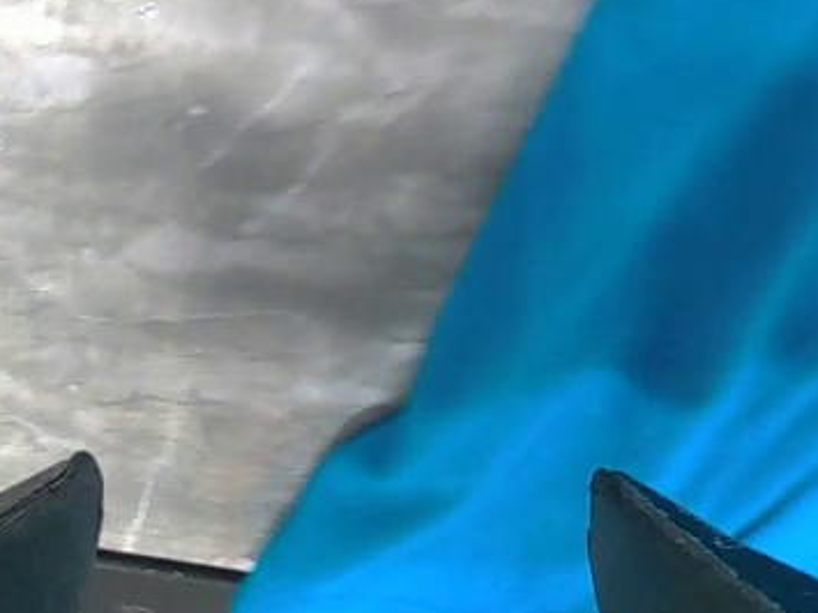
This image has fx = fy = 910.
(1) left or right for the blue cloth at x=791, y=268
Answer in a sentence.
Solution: To center on the blue cloth at x=791, y=268, the arm must translate right.
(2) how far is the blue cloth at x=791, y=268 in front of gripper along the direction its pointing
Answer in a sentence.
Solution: Moving straight along its axis, the tool tip reaches the level of the blue cloth at x=791, y=268 after 3.4 centimeters.
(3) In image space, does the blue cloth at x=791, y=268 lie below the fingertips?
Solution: No.
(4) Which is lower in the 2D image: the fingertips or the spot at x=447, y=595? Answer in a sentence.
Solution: The spot at x=447, y=595 is lower in the 2D image.
